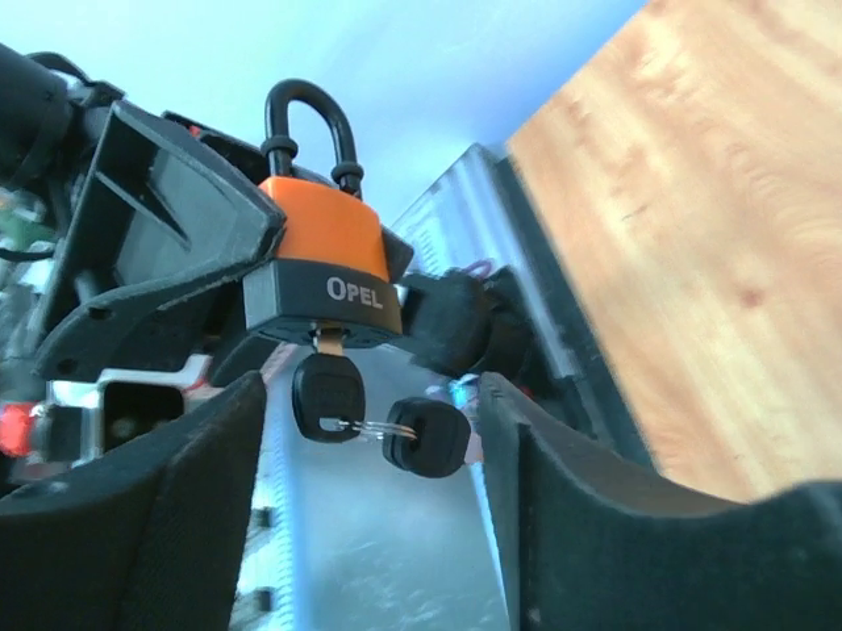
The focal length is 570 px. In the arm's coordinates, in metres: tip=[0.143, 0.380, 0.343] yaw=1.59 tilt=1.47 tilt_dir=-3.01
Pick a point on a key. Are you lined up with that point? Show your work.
Key: pixel (326, 395)
Where the gripper would land if it went straight down: (374, 386)
Offset right in the image ~ -0.006 m
Offset up in the image ~ -0.004 m
Image right, in the arm's axes = (cos(yaw), sin(yaw)) = (cos(1.59), sin(1.59)) = (-0.019, 1.000)
Image up, in the arm's axes = (-sin(yaw), cos(yaw)) = (-1.000, -0.019)
Move = offset right * image right + offset up * image up = -0.006 * (-0.019, 1.000) + (-0.004) * (-1.000, -0.019) = (0.004, -0.006) m
Goal = tip + move = (0.143, 0.380) + (0.004, -0.006) = (0.147, 0.374) m
Length of the move = sqrt(0.004**2 + (-0.006)**2) = 0.007 m
Lined up (within 0.02 m)? 0.007 < 0.02, so yes
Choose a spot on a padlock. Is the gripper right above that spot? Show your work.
Padlock: pixel (320, 243)
Where the gripper would land if it went straight down: (374, 386)
Offset right in the image ~ 0.006 m (as if seen from straight overhead; perspective puts the point's pixel left of the landing spot)
Offset up in the image ~ 0.032 m
Image right, in the arm's axes = (cos(yaw), sin(yaw)) = (cos(1.59), sin(1.59)) = (-0.019, 1.000)
Image up, in the arm's axes = (-sin(yaw), cos(yaw)) = (-1.000, -0.019)
Move = offset right * image right + offset up * image up = 0.006 * (-0.019, 1.000) + 0.032 * (-1.000, -0.019) = (-0.032, 0.005) m
Goal = tip + move = (0.143, 0.380) + (-0.032, 0.005) = (0.111, 0.385) m
Length of the move = sqrt((-0.032)**2 + 0.005**2) = 0.032 m
Lined up (within 0.02 m)? 0.032 >= 0.02, so no
